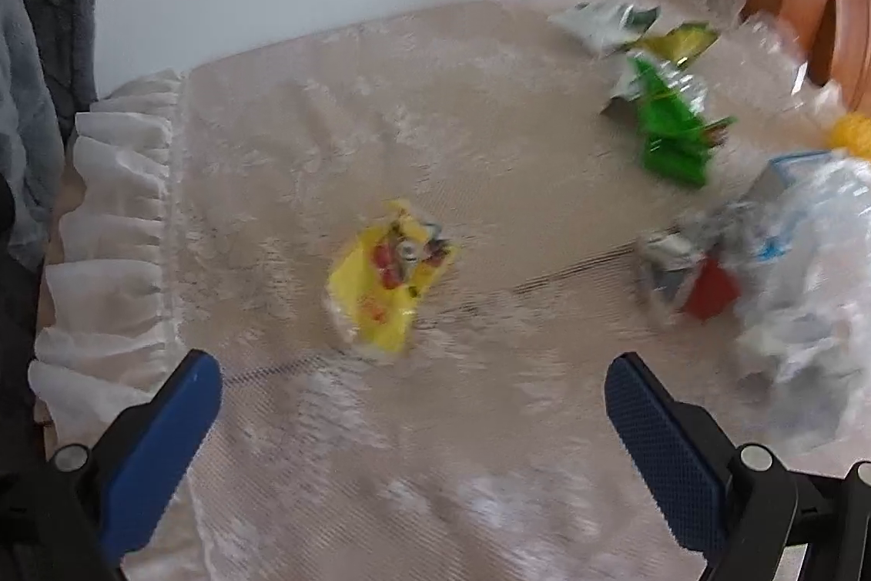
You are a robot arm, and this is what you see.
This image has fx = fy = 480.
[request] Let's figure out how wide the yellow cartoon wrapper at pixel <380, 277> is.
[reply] Approximately 0.043 metres
